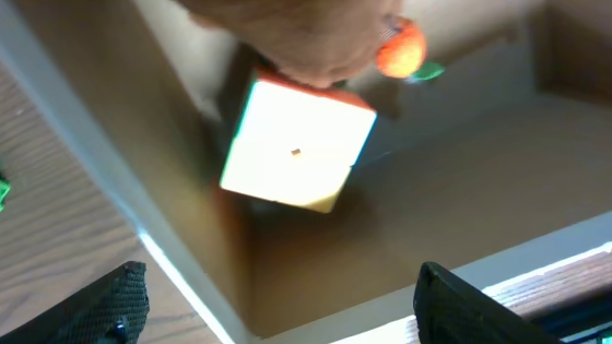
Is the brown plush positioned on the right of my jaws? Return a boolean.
True
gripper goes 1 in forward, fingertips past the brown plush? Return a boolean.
False
